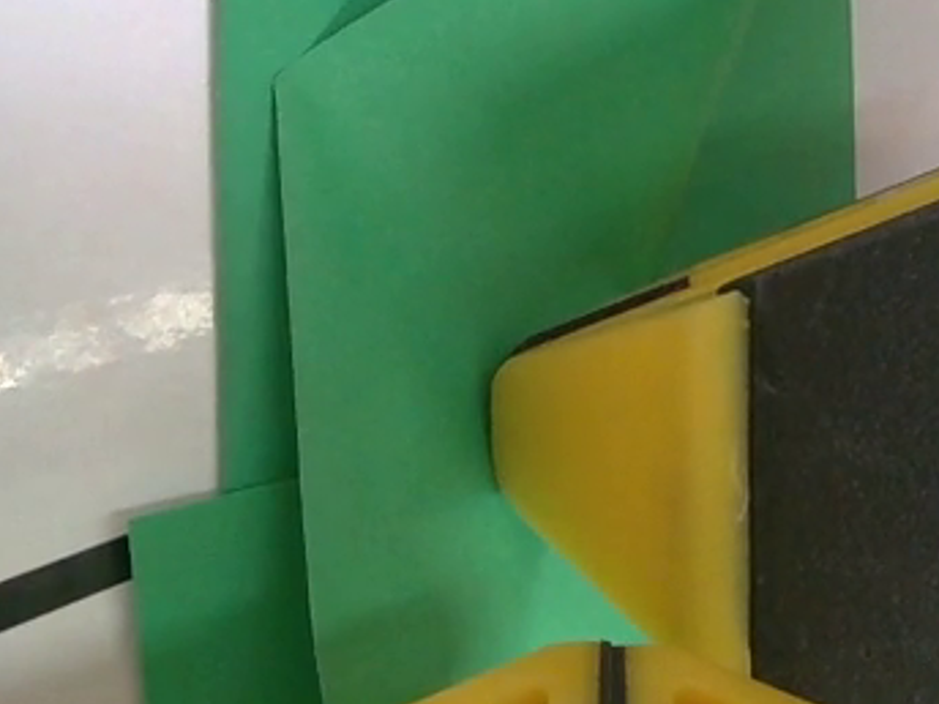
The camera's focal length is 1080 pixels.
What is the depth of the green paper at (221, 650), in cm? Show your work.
Actual size ≈ 1.5 cm
Opposite edges: (144, 659), (310, 641)
Size in pixels = √((310 − 144)² + (659 − 641)²) = 167 px
Distance from the camera = focal length × actual size / size in pixels = 1080 × 1.5 / 167 = 9.7 cm
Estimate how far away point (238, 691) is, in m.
0.101
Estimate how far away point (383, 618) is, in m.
0.110
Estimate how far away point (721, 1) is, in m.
0.143
